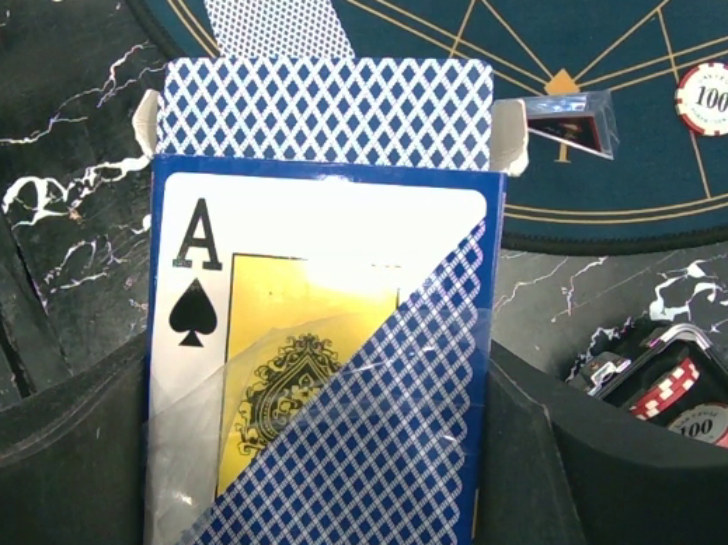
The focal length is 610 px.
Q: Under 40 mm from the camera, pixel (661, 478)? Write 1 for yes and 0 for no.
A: 0
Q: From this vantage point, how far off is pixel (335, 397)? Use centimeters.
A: Approximately 10.9 cm
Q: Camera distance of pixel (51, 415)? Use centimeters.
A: Approximately 8.6 cm
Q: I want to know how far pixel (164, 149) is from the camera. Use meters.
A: Approximately 0.114 m
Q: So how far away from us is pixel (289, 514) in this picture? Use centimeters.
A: Approximately 10.9 cm
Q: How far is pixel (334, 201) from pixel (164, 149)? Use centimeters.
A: Approximately 3.5 cm
